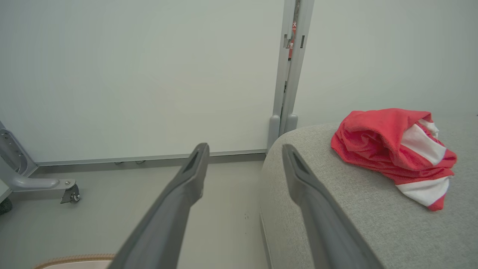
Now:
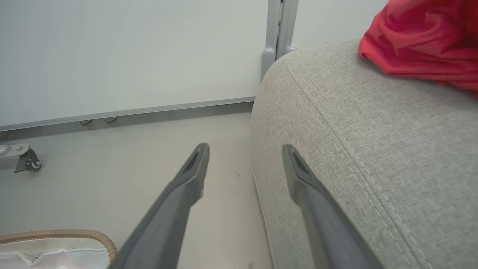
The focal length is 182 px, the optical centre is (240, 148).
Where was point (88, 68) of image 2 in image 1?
[135, 124]
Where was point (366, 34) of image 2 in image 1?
[335, 134]
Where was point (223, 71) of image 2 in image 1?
[238, 130]
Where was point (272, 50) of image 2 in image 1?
[277, 116]
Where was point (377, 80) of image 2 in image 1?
[339, 166]
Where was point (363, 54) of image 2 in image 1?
[332, 148]
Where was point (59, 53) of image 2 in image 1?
[115, 113]
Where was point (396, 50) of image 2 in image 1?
[348, 151]
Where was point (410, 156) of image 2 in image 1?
[350, 215]
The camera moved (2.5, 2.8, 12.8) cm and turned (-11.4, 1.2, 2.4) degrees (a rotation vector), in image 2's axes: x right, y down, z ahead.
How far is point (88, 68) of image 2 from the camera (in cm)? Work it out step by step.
In image 1: (135, 124)
Lens distortion: too large to triangulate
Depth ~ 48.9 cm
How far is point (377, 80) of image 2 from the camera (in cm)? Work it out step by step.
In image 1: (339, 166)
Lens distortion: small
Without the rotation = (339, 166) rotated by (11.4, -1.2, -2.4) degrees = (334, 126)
Disparity in y = 126 - 80 = 46 px
Pixels from centre = 126 - 148 = -22 px
Depth = (focal length * move down - pixels from centre * move ahead) / disparity = (182 * 2.8 - (-22) * 12.8) / 46 = (509.6 - (-281.6)) / 46 = 791.2 / 46 = 17.2 cm
